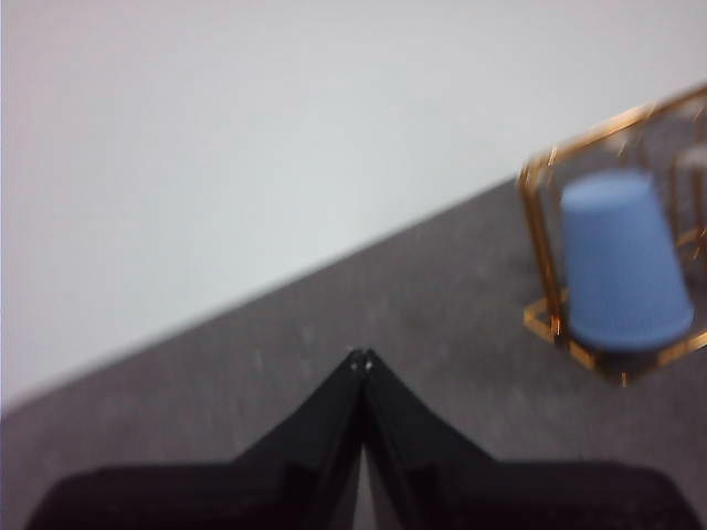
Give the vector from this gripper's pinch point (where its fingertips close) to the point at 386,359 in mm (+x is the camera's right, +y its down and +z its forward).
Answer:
(25, 71, 390)

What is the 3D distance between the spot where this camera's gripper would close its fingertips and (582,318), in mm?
295

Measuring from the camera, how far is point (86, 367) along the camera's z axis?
29.41 inches

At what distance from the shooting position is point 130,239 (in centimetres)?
70.6

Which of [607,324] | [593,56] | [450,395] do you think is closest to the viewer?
[607,324]

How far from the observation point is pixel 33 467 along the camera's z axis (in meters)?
0.574

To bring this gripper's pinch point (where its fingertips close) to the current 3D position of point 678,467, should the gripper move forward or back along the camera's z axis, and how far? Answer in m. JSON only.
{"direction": "forward", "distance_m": 0.180}

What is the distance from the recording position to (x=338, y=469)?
92mm

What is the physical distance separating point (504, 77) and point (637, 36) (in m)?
0.262

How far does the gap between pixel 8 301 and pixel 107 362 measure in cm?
15.4

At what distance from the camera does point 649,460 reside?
0.324 metres

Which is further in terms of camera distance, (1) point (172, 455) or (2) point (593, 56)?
(2) point (593, 56)

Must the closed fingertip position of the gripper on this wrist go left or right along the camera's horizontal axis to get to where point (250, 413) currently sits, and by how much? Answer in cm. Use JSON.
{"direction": "left", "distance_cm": 11.6}

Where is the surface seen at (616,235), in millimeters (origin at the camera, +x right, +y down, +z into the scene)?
(167, -20, 330)

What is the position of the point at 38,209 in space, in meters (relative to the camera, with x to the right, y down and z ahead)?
(-0.424, -0.074, 0.660)

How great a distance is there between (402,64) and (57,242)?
0.545m

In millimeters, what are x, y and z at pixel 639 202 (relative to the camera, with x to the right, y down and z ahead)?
(180, -41, 329)

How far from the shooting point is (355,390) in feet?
0.355

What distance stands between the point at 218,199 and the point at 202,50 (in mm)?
198

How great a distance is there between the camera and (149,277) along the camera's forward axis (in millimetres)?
730

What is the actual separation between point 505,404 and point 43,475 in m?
0.503

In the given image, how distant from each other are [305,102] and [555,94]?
1.388 ft

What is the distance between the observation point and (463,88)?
0.788 meters

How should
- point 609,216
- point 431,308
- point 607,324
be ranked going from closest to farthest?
1. point 609,216
2. point 607,324
3. point 431,308

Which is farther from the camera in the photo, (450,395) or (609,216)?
(450,395)

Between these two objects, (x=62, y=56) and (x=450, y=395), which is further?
(x=62, y=56)

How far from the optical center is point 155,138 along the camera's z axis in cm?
67.7
